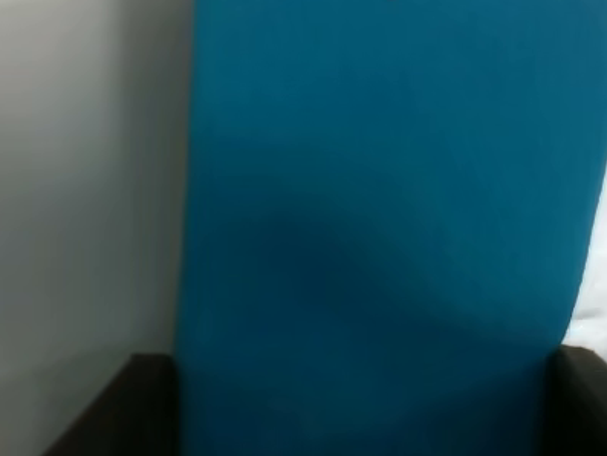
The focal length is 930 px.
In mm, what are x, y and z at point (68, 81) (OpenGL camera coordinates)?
(-28, 18, -113)

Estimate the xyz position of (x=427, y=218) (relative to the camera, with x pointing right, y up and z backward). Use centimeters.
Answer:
(1.4, 0.1, -10.5)

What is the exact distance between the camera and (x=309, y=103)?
10.1cm

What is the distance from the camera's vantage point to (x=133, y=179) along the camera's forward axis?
116 mm

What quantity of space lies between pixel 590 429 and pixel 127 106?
6.5cm

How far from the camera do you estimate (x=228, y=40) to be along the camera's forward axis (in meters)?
0.099

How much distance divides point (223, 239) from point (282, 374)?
1.8 cm

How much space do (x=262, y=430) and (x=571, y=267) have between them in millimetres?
41

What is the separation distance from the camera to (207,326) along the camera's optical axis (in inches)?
4.21

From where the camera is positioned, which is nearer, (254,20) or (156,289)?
(254,20)

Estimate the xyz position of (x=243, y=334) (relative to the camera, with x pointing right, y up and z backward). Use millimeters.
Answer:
(-7, -12, -108)

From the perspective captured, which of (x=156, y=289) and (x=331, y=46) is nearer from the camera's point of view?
(x=331, y=46)

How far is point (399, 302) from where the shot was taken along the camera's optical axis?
0.353 feet

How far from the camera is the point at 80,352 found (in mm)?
120

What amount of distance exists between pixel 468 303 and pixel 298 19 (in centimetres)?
3.8

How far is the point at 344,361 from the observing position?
0.109 m

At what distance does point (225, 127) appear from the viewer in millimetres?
101

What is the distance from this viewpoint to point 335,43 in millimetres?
99
